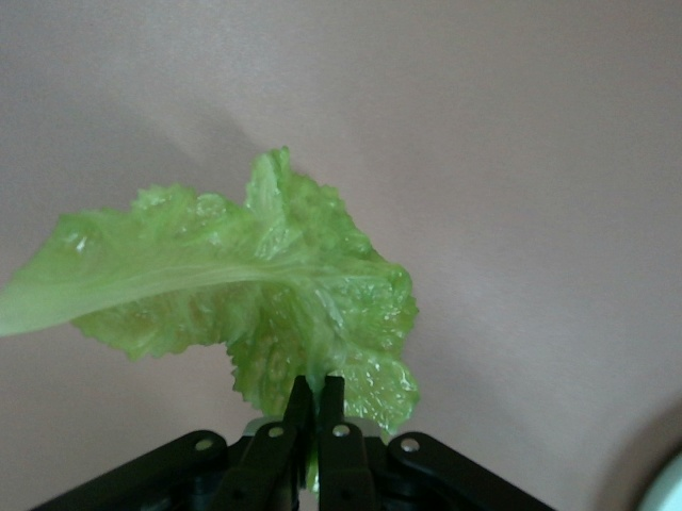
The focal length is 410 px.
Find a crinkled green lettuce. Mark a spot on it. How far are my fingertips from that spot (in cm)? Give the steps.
Where the fingertips would meet: pixel (318, 416), depth: about 16.4 cm
Crinkled green lettuce: pixel (257, 299), depth: about 15.2 cm
Ahead = object depth - fingertip depth = 15.2 - 16.4 = -1.2 cm
Right of the fingertips: about -2.2 cm
Down from the fingertips: about -4.8 cm
Distance = sqrt(ahead^2 + right^2 + down^2) = sqrt((-1.2)^2 + (-2.2)^2 + (-4.8)^2) = 5.4 cm
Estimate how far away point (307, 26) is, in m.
0.21
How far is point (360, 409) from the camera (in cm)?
17.3
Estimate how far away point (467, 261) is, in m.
0.24
